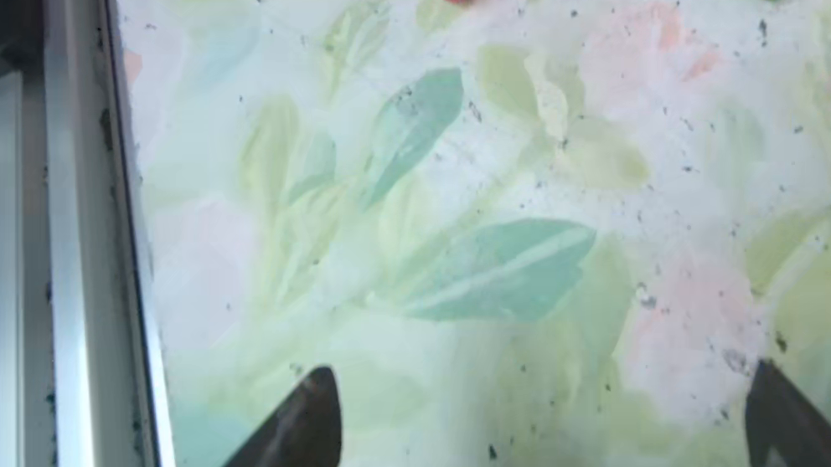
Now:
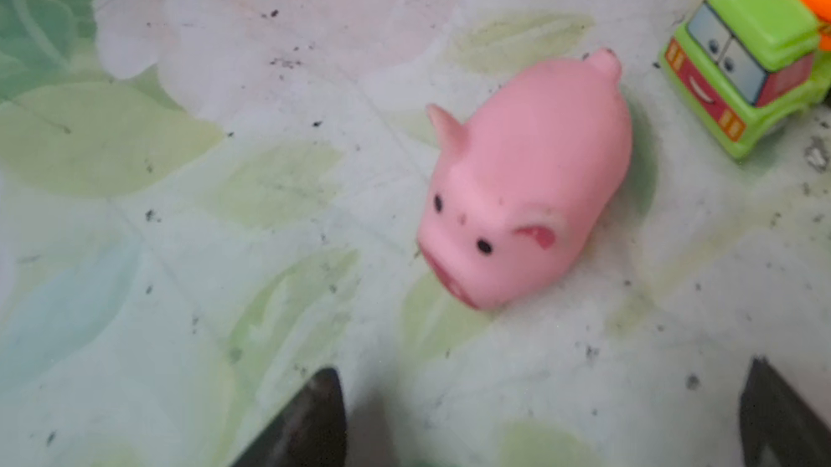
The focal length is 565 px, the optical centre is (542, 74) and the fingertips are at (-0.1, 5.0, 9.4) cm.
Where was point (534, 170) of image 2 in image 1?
out of view
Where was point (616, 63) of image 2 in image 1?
out of view
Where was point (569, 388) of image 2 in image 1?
[510, 28]
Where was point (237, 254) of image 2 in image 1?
[316, 7]
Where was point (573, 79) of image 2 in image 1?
out of view
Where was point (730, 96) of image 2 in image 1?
out of view
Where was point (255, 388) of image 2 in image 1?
[344, 59]
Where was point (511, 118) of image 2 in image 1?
out of view
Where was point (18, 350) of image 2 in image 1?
[206, 70]
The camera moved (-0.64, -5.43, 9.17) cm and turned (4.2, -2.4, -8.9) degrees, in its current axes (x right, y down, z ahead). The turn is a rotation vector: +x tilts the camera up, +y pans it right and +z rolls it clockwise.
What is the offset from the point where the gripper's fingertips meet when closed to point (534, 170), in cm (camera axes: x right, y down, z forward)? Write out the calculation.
In image 1: out of view, so can't triangulate
Depth ≈ 9.6 cm
Right of the camera = (x − centre x) × depth / focal length = (534 − 542) × 9.6 / 565 = -0.1 cm
Down from the camera = (y − centre y) × depth / focal length = (170 − 74) × 9.6 / 565 = 1.6 cm
From the fingertips = (right, down, depth) − fingertips = (-0.1, 1.6, 9.6) − (-0.1, 5.0, 9.4) = (0.0, -3.4, 0.2) cm
Between the fingers? no
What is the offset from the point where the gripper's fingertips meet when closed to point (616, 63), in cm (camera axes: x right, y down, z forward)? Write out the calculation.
In image 1: out of view, so can't triangulate
Depth ≈ 11.2 cm
Right of the camera = (x − centre x) × depth / focal length = (616 − 542) × 11.2 / 565 = 1.5 cm
Down from the camera = (y − centre y) × depth / focal length = (63 − 74) × 11.2 / 565 = -0.2 cm
From the fingertips = (right, down, depth) − fingertips = (1.5, -0.2, 11.2) − (-0.1, 5.0, 9.4) = (1.6, -5.2, 1.8) cm
Between the fingers? no
